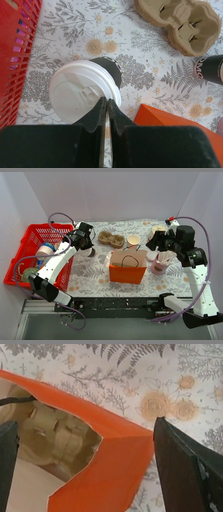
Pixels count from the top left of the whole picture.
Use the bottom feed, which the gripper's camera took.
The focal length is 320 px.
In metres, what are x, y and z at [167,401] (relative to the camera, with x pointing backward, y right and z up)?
(-0.461, 0.078, 0.038)

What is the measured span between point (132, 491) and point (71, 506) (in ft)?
0.599

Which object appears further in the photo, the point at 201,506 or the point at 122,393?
the point at 122,393

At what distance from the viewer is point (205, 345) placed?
447 mm

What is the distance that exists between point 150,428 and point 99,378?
0.109 m

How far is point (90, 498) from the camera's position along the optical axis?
272 mm

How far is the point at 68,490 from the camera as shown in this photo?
0.729 ft

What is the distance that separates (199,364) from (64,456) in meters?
0.227

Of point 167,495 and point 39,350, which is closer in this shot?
point 167,495

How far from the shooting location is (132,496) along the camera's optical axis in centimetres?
43.4

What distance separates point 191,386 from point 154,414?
64 mm

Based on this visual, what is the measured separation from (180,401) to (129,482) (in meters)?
0.146

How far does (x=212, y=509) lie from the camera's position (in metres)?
0.086

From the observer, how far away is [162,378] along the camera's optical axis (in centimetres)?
46.3

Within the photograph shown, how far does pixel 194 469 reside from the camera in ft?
0.320

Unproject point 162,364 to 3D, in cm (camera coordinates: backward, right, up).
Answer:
(-46.4, 7.4, 9.1)

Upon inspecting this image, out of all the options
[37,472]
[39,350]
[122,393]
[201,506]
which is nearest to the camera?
[201,506]

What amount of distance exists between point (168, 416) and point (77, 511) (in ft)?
0.804

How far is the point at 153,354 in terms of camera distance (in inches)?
18.41

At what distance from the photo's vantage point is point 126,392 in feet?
1.568

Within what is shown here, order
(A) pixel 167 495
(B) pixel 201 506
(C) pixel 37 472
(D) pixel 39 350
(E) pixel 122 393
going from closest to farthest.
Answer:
1. (B) pixel 201 506
2. (A) pixel 167 495
3. (C) pixel 37 472
4. (E) pixel 122 393
5. (D) pixel 39 350

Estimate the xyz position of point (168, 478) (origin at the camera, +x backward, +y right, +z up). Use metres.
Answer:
(-0.129, 0.022, -0.019)
